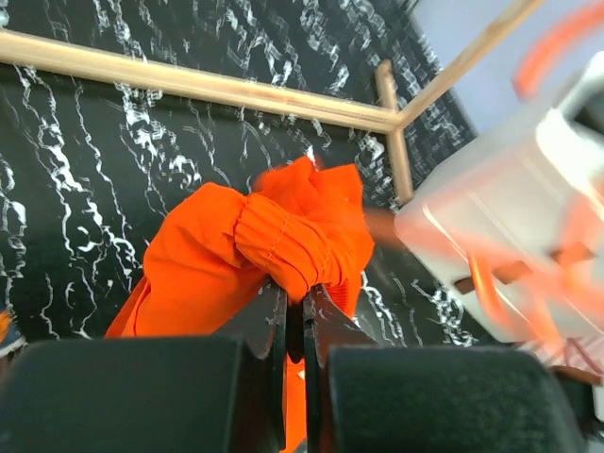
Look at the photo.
Pixel 417,16 has a depth from the camera of 82 centimetres.
The depth of pixel 513,46 minus the depth of pixel 36,264 comes out to 30 centimetres.
Pixel 537,227 lies at roughly 41 centimetres from the camera.
Along the camera's viewing axis, pixel 219,212 is 14 centimetres out.
The estimated depth of pixel 421,230 from the camera is 53 centimetres.
distance from pixel 219,212 to pixel 421,230 is roughly 44 centimetres
